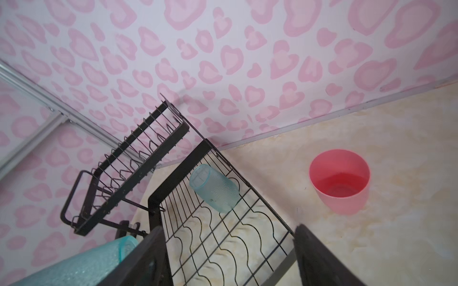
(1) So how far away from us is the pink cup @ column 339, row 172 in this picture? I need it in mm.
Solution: 292 mm from the camera.
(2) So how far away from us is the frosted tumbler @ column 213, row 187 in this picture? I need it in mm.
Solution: 347 mm from the camera.
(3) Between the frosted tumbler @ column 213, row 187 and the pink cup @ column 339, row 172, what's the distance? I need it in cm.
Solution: Around 24.4 cm, point to point.
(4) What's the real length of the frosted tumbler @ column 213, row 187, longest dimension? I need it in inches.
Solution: I'd guess 5.1 in.
